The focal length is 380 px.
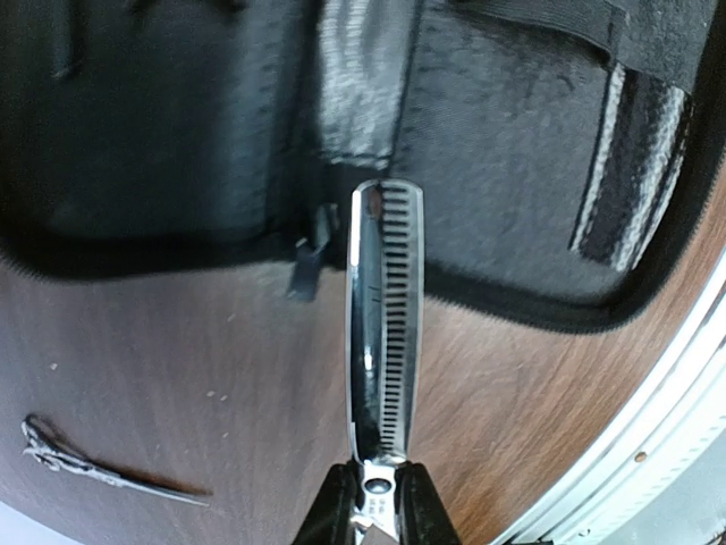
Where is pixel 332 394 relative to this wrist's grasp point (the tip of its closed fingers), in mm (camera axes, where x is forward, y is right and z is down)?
(56, -17, -9)

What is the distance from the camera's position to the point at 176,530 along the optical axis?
0.233 meters

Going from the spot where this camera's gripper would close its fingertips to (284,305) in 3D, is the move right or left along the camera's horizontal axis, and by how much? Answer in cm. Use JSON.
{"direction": "left", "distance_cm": 3.1}

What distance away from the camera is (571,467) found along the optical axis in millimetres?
186

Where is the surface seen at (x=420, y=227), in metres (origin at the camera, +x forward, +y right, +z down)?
(0.064, 0.008, -0.010)

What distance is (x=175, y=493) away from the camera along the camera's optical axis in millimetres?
199

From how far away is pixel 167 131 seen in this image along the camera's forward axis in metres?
0.082

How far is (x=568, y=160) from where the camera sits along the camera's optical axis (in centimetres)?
8.8

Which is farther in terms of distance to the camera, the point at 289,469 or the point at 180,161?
the point at 289,469

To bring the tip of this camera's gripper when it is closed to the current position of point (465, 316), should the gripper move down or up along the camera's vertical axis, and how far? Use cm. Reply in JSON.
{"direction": "up", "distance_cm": 4.2}

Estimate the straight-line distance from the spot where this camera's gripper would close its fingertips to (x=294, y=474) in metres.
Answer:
0.106

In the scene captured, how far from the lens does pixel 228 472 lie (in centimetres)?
18.1

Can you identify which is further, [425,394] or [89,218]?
[425,394]

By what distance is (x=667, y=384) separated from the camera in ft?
0.510

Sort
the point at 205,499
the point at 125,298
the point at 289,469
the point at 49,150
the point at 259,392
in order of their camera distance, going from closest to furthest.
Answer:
the point at 49,150
the point at 125,298
the point at 259,392
the point at 289,469
the point at 205,499

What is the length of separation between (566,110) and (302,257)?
8.4 centimetres

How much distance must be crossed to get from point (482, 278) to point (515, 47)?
2.48 inches

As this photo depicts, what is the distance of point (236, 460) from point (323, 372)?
8.3cm

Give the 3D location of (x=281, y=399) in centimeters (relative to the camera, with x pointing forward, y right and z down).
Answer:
(15.0, -3.7, 4.8)

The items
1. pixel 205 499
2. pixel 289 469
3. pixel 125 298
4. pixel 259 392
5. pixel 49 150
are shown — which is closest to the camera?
pixel 49 150

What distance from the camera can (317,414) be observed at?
0.155 meters

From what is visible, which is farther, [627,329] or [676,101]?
[627,329]

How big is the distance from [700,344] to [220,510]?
0.976 feet

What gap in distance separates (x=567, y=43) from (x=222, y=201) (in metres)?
0.097

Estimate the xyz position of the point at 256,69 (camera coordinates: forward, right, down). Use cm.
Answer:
(8.2, -2.9, -5.3)

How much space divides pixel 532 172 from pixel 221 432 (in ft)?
0.548

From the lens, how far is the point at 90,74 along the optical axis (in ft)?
0.217
